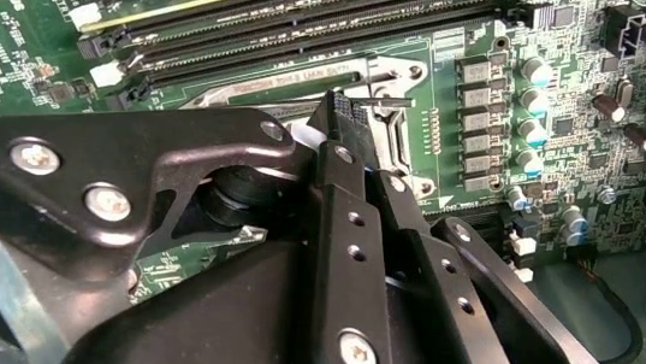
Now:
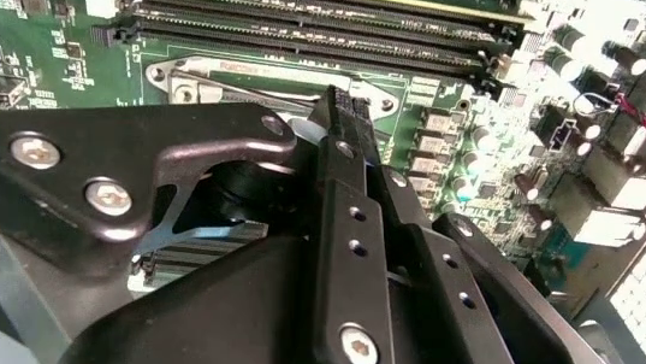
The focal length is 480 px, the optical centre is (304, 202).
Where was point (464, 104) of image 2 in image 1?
[502, 41]
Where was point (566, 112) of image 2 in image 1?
[629, 9]
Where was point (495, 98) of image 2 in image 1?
[528, 24]
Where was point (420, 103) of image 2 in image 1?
[451, 57]
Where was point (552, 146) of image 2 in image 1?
[624, 53]
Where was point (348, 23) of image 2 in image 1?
[343, 4]
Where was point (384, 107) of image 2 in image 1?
[413, 75]
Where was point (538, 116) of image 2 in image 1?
[596, 24]
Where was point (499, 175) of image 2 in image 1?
[572, 105]
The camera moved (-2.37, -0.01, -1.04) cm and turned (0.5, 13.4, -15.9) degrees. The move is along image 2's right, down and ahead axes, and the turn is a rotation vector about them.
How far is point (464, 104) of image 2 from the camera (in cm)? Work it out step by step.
In image 1: (502, 41)
Lens distortion: small
Without the rotation = (502, 41) rotated by (-0.5, -13.4, 15.9) degrees = (413, 98)
Shift in x = 413 - 464 = -51 px
Pixels from centre = 413 - 304 = 109 px
Depth = (focal length * move right - pixels from centre * move ahead) / shift = (480 * (-2.37) - 109 * (-1.04)) / (-51) = (-1137.6 - (-113.36)) / (-51) = -1024.24 / (-51) = 20.1 cm
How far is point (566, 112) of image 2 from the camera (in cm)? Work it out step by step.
In image 1: (629, 9)
Lens distortion: too large to triangulate
Depth ≈ 20.1 cm
